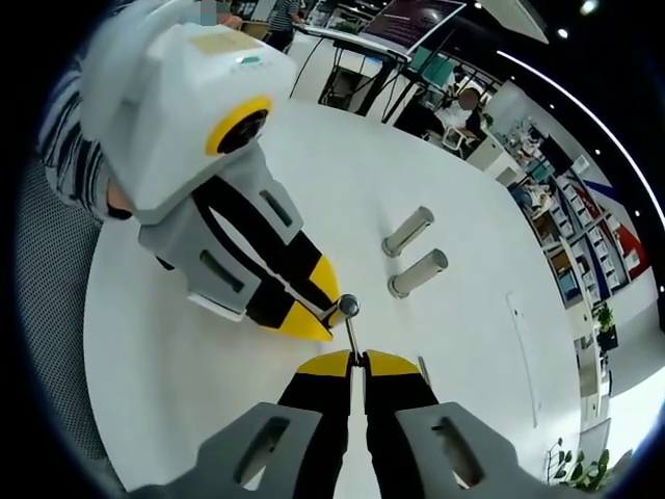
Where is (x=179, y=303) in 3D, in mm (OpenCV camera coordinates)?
(-126, 37, 128)

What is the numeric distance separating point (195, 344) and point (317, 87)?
6.290 feet

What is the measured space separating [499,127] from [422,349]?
19.861 feet

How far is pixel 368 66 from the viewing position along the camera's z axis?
4.317 ft

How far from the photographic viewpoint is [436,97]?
176.5 centimetres

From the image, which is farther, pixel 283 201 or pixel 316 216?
pixel 316 216

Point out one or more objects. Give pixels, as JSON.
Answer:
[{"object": "cotter pin", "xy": [353, 336]}]

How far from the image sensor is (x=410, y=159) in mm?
400

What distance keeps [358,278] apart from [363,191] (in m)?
0.125

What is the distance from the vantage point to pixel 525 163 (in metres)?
2.748

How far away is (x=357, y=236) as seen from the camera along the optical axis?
9.17 inches

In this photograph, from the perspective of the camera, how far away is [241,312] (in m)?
0.095

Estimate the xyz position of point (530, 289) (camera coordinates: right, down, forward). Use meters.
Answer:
(0.447, 0.086, 0.389)

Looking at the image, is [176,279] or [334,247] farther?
[334,247]

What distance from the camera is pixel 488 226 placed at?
41.9cm

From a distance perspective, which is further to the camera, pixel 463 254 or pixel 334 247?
pixel 463 254

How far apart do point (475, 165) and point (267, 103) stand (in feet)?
11.664

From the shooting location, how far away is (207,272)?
85 millimetres
